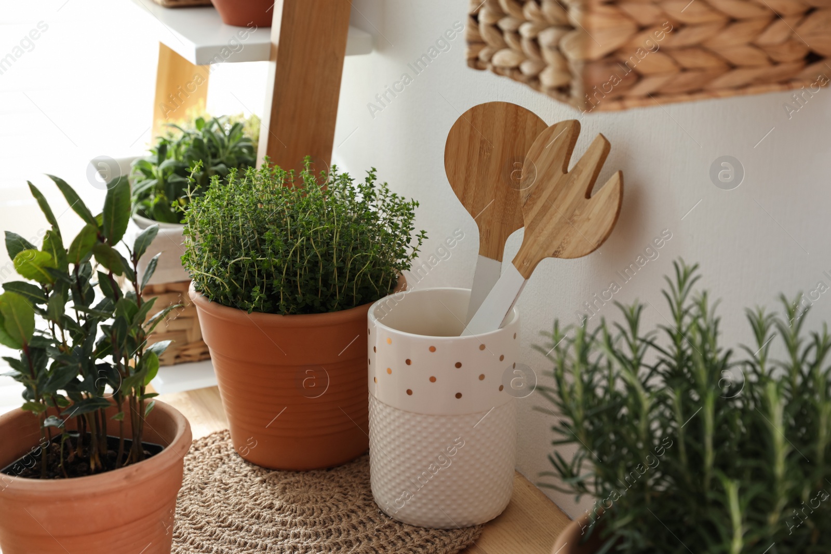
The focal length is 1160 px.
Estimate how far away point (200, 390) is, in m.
1.09
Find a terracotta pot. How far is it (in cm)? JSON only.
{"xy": [290, 383], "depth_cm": 91.6}
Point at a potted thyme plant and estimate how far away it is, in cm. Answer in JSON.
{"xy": [294, 303], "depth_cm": 91.8}
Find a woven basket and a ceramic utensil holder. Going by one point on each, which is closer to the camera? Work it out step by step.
Woven basket: pixel (177, 324), depth ≈ 112.7 cm
Ceramic utensil holder: pixel (440, 411), depth ≈ 83.4 cm
Comparison: 83.4 < 112.7
Closer: ceramic utensil holder
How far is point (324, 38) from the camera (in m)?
1.02
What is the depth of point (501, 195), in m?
0.87
